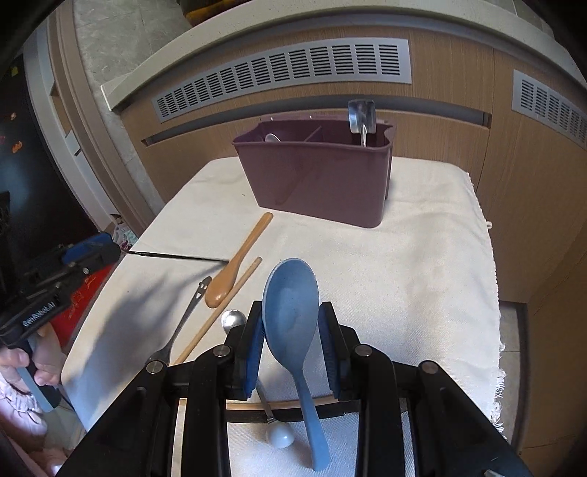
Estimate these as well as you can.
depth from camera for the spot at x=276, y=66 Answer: Roughly 11.8 in.
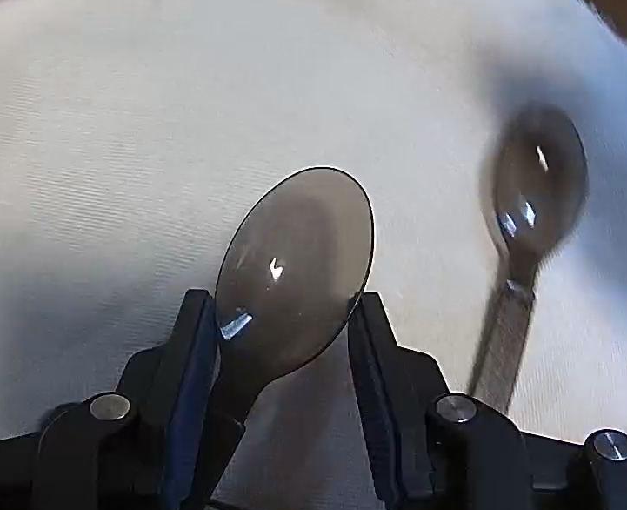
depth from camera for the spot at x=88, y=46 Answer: Roughly 6.2 in.
